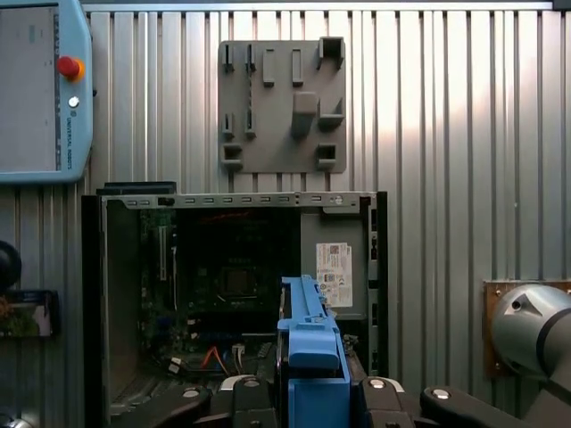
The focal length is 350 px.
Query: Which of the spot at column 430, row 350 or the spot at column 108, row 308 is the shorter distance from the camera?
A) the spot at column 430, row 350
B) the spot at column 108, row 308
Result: B)
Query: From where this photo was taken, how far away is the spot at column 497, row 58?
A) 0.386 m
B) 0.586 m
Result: B)
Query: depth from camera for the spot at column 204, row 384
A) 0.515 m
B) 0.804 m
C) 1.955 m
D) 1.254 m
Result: A)
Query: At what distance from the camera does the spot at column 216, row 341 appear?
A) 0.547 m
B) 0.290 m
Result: A)
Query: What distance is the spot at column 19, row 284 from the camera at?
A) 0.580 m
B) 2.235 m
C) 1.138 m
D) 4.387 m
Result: A)
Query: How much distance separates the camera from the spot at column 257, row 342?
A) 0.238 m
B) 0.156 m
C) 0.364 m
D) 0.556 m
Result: D)
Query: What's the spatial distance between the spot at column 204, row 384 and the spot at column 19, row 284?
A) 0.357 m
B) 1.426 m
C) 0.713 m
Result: A)
